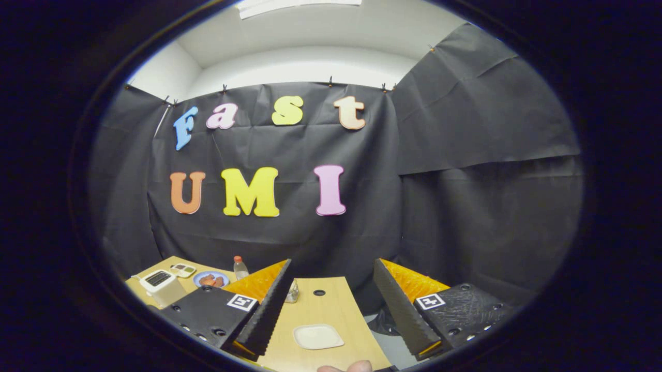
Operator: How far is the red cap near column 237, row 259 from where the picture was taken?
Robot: 0.53 metres
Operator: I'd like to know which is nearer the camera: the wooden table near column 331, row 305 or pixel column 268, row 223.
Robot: the wooden table near column 331, row 305
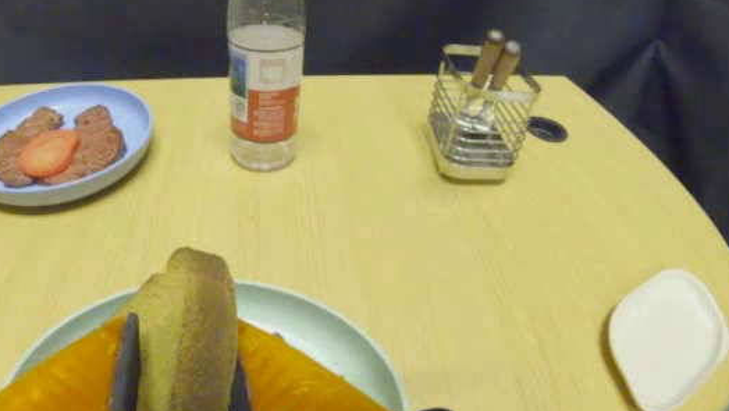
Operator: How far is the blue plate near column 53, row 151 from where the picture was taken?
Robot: 0.33 metres
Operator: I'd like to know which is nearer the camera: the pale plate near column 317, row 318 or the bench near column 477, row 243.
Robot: the pale plate
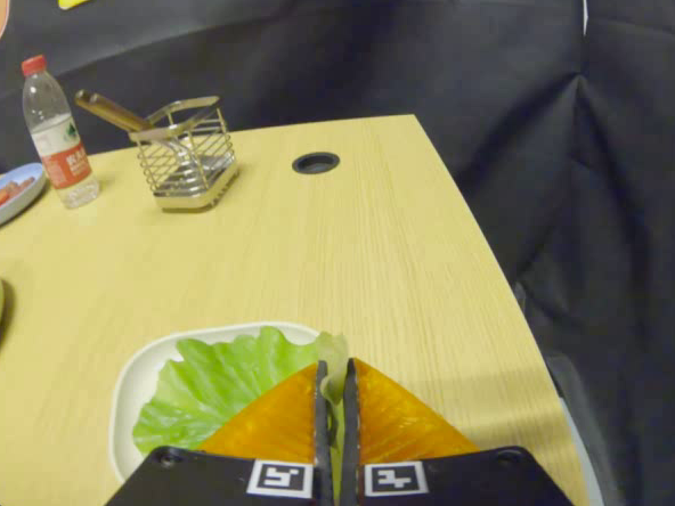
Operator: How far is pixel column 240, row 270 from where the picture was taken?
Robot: 0.29 metres
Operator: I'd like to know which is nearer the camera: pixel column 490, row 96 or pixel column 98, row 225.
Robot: pixel column 98, row 225
